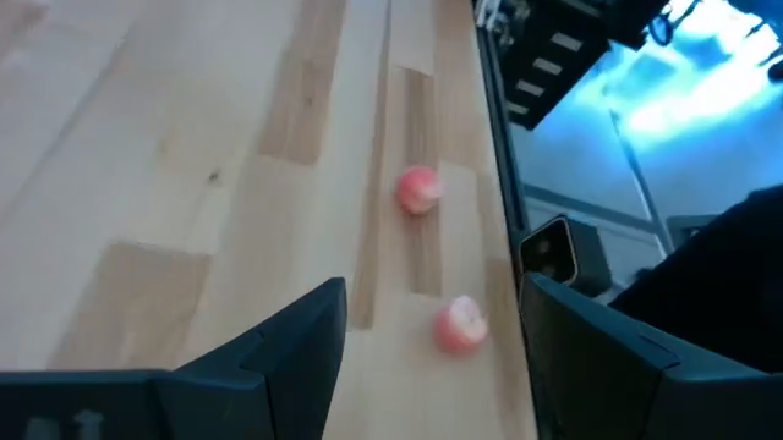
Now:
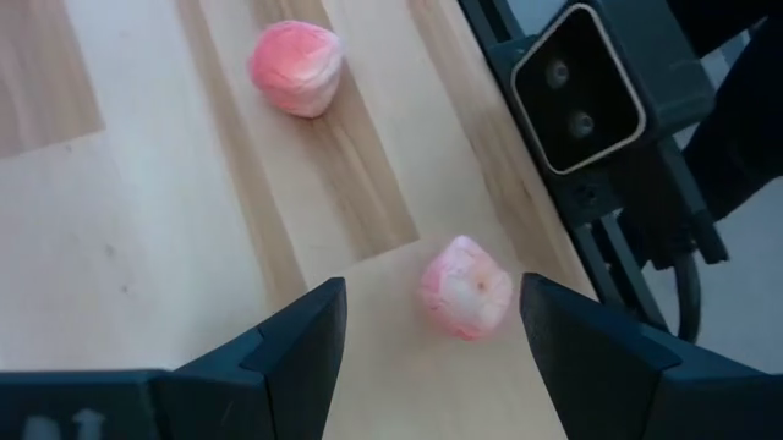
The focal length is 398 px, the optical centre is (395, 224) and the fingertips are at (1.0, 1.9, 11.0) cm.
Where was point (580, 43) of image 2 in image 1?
[556, 235]
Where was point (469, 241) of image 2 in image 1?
[472, 299]
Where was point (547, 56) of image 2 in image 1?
[540, 238]
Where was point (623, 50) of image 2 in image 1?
[575, 244]
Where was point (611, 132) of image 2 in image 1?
[561, 277]
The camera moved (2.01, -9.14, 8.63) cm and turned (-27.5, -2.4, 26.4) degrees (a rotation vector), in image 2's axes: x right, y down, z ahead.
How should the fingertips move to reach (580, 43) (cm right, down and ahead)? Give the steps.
Same point in image 1: (556, 235)
Lens distortion: small
Corrected for the turn = (556, 235) rotated by (27.5, 2.4, -26.4) degrees = (540, -61)
Parallax in y = -61 − 43 = -104 px
Pixels from centre = -61 − 224 = -285 px
Depth = (focal length × move down − pixels from centre × move ahead) / parallax = (398 × (-9.14) − (-285) × 8.63) / (-104) = (-3637.72 − (-2459.55)) / (-104) = -1178.17 / (-104) = 11.3 cm
Right of the camera = (x − centre x) × depth / focal length = (580 − 395) × 11.3 / 398 = 5.3 cm
Down from the camera = (y − centre y) × depth / focal length = (43 − 224) × 11.3 / 398 = -5.1 cm
From the fingertips = (right, down, depth) − fingertips = (5.3, -5.1, 11.3) − (1.0, 1.9, 11.0) = (4.3, -7.0, 0.3) cm
Between the fingers? no
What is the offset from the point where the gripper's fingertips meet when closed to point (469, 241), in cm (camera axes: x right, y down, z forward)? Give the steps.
Same point in image 1: (472, 299)
Lens distortion: small
Corrected for the turn = (472, 299) rotated by (27.5, 2.4, -26.4) degrees = (474, 61)
Parallax in y = 61 − 241 = -180 px
Pixels from centre = 61 − 224 = -163 px
Depth = (focal length × move down − pixels from centre × move ahead) / parallax = (398 × (-9.14) − (-163) × 8.63) / (-180) = (-3637.72 − (-1406.69)) / (-180) = -2231.03 / (-180) = 12.4 cm
Right of the camera = (x − centre x) × depth / focal length = (469 − 395) × 12.4 / 398 = 2.3 cm
Down from the camera = (y − centre y) × depth / focal length = (241 − 224) × 12.4 / 398 = 0.5 cm
From the fingertips = (right, down, depth) − fingertips = (2.3, 0.5, 12.4) − (1.0, 1.9, 11.0) = (1.3, -1.4, 1.4) cm
Between the fingers? no
